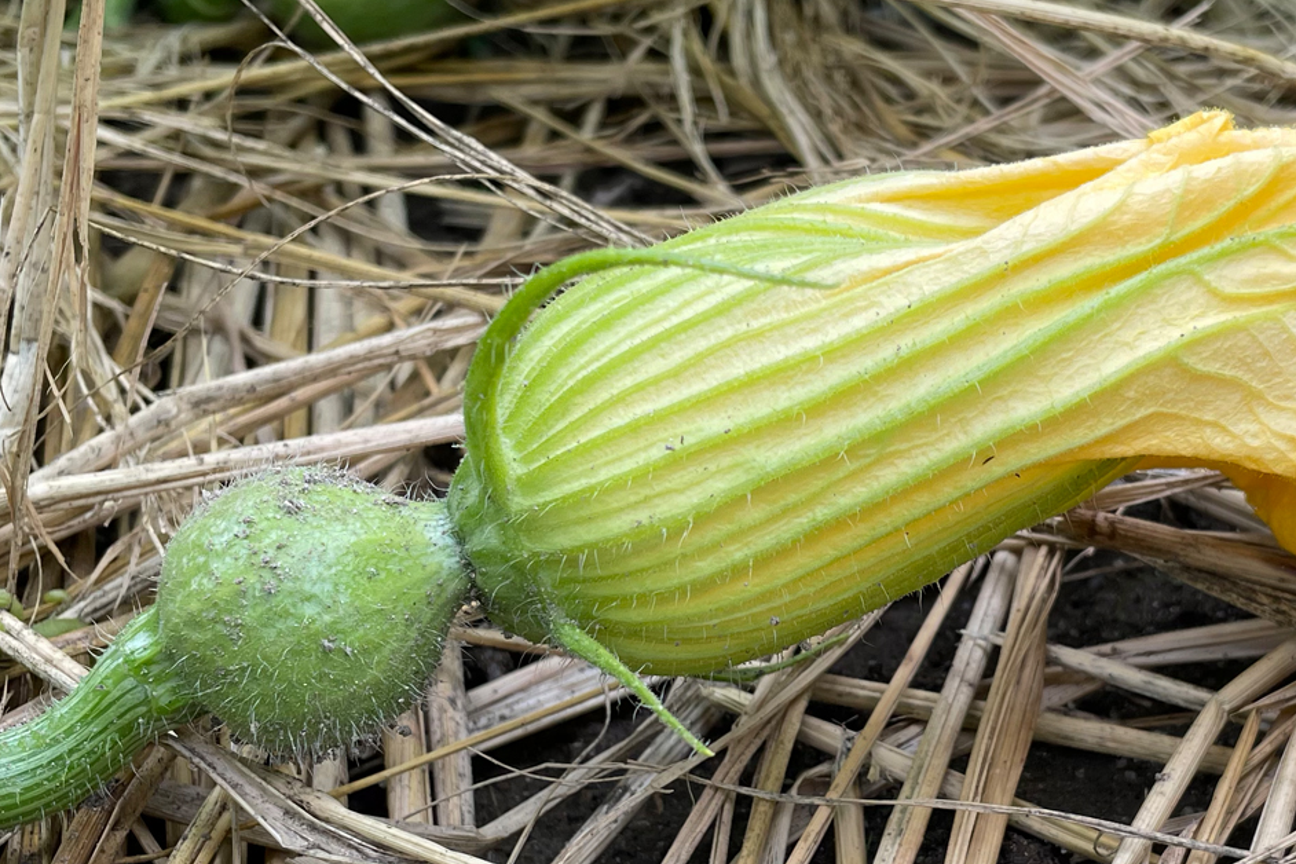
Looking at the picture, what's the actual width of the small green fruit seen at x=307, y=606? In cm, please.
2.5 centimeters
Can you tell how far the thick green stem seen at x=6, y=754 is from the camera? In cm, please.
23.6 centimeters
What's the camera depth reading for the small green fruit seen at x=307, y=606? In cm, please.
22.9 centimeters
